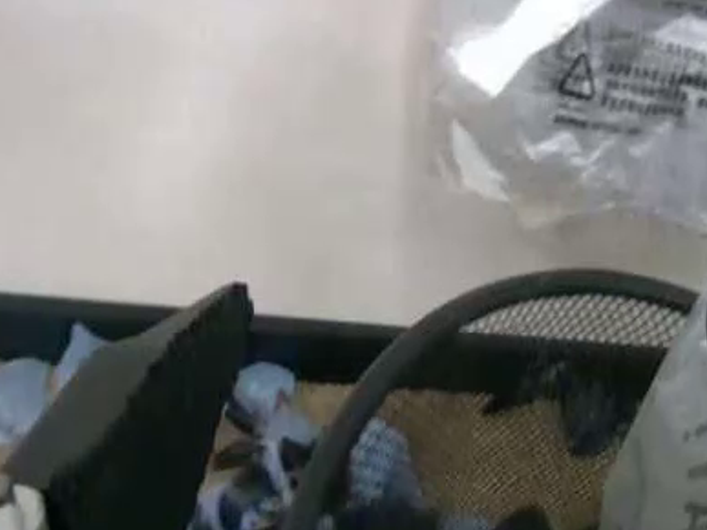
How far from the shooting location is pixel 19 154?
39.0cm

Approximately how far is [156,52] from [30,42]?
0.066 metres

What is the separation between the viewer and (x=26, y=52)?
1.168 feet

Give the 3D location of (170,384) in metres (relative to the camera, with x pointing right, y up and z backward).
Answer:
(-0.029, -0.015, -0.098)

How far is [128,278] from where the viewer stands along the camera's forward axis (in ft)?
1.446

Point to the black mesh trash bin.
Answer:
(450, 342)

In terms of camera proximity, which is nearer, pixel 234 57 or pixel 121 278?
pixel 234 57

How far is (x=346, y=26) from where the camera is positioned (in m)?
0.347

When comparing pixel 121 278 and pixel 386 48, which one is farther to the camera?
pixel 121 278

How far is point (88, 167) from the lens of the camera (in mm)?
394

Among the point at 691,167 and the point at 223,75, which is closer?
the point at 691,167

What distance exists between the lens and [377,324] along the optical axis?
46.6cm

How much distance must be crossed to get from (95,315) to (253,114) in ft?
0.576

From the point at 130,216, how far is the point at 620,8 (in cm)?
31.3

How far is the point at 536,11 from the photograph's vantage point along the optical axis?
271 mm

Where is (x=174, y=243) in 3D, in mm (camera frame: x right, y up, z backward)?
(-120, 10, -426)

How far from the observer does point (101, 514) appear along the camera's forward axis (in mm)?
82

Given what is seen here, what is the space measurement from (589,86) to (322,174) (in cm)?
17.9
